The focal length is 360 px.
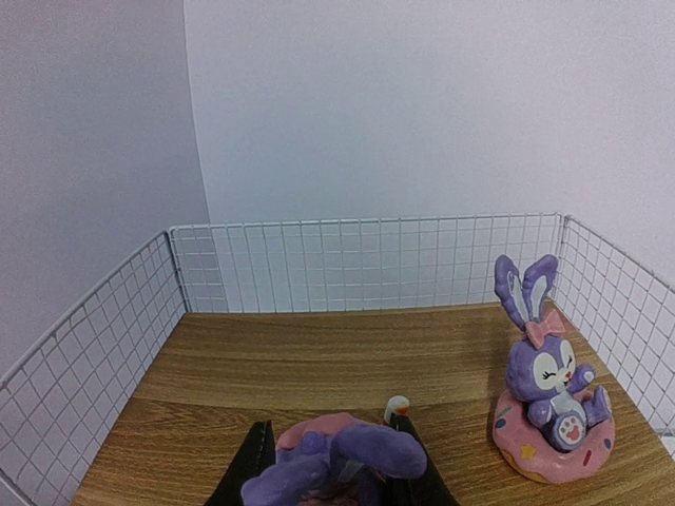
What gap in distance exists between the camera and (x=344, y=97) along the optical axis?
1.771 ft

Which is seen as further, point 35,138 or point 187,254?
point 187,254

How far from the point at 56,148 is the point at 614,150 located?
86.8 cm

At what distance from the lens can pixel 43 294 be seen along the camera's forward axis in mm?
433

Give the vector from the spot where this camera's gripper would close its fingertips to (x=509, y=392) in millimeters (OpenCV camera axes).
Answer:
(80, 9, 46)

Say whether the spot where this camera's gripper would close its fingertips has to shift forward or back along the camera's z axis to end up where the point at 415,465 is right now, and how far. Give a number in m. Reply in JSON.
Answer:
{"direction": "back", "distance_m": 0.027}

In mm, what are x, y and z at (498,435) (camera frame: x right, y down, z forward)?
(74, 80, 134)

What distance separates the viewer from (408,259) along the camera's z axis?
606 millimetres

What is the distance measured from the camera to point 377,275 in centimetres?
64.5

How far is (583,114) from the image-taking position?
44.5cm

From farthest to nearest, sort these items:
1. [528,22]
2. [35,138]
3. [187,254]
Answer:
[187,254]
[528,22]
[35,138]

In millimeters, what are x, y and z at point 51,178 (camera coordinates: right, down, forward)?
(-418, -113, 425)

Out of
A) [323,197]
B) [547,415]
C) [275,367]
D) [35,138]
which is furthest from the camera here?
[323,197]

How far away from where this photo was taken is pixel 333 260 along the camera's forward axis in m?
0.669

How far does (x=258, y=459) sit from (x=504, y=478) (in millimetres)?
118

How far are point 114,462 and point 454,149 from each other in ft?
1.749

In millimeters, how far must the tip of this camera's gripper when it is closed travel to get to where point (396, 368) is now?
116

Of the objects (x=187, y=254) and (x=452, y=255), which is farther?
(x=187, y=254)

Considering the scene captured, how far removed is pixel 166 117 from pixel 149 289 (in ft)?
1.083

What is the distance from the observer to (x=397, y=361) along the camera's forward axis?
20.7cm

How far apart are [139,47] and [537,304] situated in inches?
27.50

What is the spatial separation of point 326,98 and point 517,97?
299 mm

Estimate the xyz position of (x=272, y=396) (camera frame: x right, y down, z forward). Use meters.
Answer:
(-0.031, 0.078, 0.185)

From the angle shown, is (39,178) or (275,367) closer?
(275,367)

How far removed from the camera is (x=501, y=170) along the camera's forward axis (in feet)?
1.595

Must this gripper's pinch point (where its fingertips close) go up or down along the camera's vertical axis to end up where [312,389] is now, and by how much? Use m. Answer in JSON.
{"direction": "down", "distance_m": 0.022}

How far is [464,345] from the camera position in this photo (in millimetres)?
215
